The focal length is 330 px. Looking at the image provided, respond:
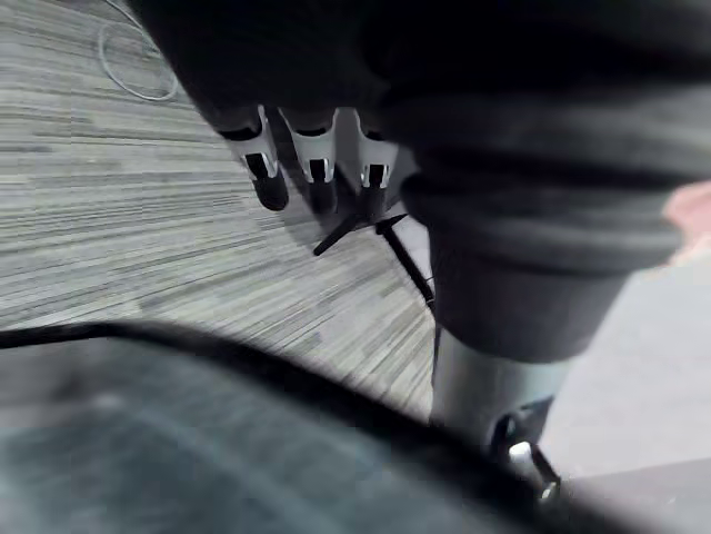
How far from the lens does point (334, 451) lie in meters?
0.13

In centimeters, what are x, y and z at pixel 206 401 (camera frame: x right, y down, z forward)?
(-5.4, 4.2, 11.6)

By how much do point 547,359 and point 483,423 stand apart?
0.99 inches

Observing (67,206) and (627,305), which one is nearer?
(67,206)

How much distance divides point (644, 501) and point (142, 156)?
155.9 centimetres

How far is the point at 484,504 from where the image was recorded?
0.11m

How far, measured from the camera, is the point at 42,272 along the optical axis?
48.5cm

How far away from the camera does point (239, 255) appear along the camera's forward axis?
0.74 m

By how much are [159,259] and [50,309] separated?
177mm

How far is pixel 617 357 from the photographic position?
3.006ft

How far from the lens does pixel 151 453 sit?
0.327 ft

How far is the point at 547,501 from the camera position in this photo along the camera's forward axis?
11.0 cm

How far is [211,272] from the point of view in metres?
0.68

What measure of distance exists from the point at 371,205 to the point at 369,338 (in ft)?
2.55

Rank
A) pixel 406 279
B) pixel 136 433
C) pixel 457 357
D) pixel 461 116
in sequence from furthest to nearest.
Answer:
1. pixel 406 279
2. pixel 136 433
3. pixel 457 357
4. pixel 461 116

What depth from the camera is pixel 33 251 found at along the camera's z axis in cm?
48.8

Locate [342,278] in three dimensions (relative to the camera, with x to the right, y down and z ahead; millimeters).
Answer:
(-60, 4, 955)

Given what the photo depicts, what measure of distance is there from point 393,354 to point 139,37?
1057mm

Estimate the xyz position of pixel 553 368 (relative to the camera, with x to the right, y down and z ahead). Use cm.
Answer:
(4.0, 1.9, 7.0)

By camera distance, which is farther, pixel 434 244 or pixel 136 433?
pixel 136 433

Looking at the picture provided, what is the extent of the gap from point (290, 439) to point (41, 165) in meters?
0.70

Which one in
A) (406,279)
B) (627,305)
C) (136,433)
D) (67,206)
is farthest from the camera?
(406,279)

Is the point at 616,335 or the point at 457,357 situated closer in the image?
the point at 457,357
